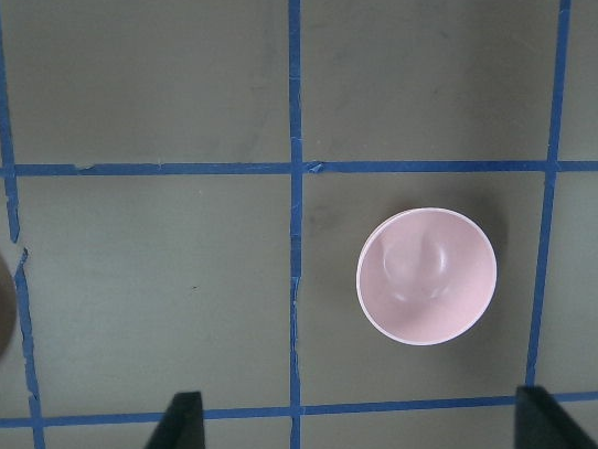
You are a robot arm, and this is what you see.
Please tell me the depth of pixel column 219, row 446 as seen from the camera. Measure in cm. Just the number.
50.3
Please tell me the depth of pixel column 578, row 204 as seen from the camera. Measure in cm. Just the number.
46.9
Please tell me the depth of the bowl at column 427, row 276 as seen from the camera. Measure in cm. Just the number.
47.1
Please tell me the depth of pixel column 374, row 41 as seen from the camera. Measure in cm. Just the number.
42.8
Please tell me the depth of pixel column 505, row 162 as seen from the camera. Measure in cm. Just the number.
45.7
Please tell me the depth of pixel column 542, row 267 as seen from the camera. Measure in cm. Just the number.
48.1
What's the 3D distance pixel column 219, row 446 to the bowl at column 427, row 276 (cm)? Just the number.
26.0
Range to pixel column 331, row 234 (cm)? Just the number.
46.4
